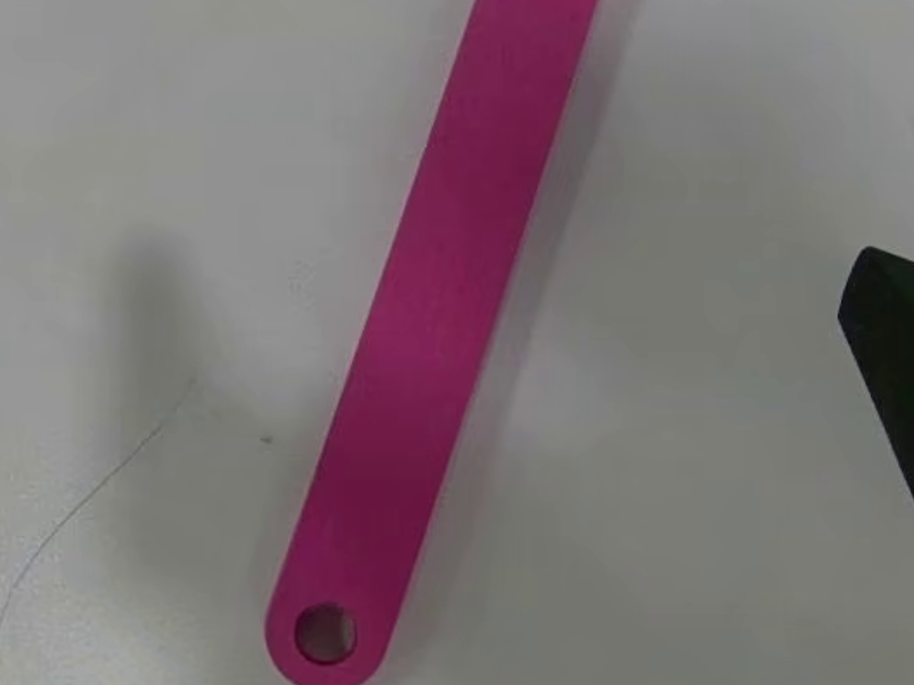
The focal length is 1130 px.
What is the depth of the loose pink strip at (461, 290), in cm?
16.1
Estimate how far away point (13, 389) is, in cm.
17.6
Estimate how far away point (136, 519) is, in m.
0.171
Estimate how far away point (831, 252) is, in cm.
17.1
